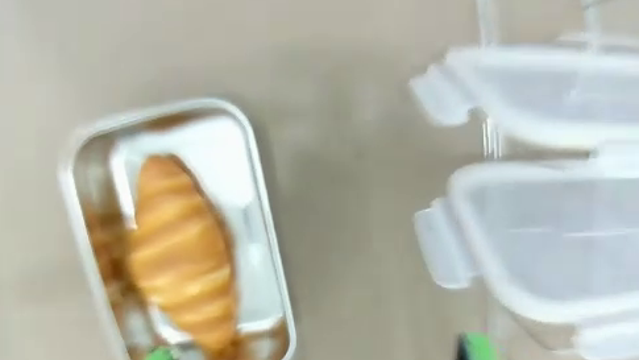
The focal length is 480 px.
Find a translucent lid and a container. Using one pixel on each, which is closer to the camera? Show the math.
Translucent lid: pixel (571, 241), depth ≈ 24.2 cm
Container: pixel (206, 132), depth ≈ 32.6 cm
Depths: 24.2 < 32.6
Closer to the camera: translucent lid
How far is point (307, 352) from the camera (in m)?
0.372
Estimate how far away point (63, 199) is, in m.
0.341
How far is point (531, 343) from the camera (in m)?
0.366
